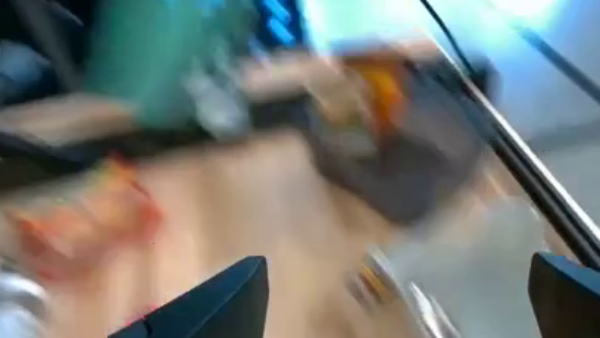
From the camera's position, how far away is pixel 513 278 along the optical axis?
432 millimetres

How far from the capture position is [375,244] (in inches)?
19.38

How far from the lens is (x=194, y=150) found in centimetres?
65.4

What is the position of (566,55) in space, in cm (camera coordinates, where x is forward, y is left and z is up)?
(220.2, -129.0, 55.6)

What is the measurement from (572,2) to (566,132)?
125.1cm

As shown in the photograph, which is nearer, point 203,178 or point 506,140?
point 506,140

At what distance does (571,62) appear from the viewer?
2156mm

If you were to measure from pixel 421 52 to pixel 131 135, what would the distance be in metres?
0.45

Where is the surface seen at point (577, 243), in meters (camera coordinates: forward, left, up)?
(0.438, -0.273, -0.073)

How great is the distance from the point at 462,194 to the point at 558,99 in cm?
178.0

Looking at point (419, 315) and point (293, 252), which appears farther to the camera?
point (293, 252)

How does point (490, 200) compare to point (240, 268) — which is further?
point (490, 200)

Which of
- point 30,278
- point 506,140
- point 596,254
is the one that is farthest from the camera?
point 506,140

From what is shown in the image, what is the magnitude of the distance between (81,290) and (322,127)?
0.981ft

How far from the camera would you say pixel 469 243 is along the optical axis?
1.551ft

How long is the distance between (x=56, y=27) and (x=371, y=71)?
1.36 metres

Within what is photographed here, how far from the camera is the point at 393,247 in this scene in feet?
1.59

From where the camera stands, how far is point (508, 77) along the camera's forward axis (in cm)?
212.5

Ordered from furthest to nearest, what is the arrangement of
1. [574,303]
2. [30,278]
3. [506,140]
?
[506,140]
[30,278]
[574,303]

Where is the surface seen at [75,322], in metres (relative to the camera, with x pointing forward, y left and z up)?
(0.483, 0.214, -0.149)

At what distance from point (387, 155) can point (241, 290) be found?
20.44 inches

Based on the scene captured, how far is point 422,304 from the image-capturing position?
1.407ft

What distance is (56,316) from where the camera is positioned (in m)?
0.49
